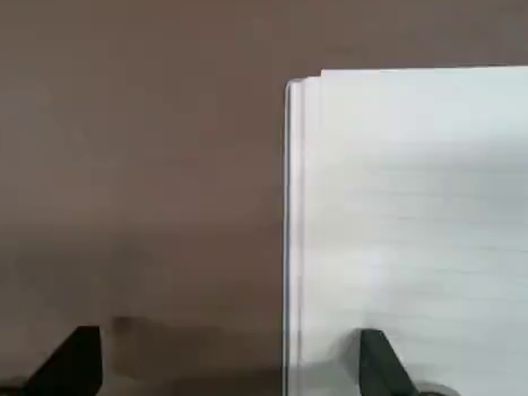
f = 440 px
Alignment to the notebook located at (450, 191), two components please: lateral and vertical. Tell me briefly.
Shift it 7.0 centimetres right and 5.2 centimetres up.
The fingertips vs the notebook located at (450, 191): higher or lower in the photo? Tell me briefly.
The fingertips are lower in the photo.
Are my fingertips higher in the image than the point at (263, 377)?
Yes.
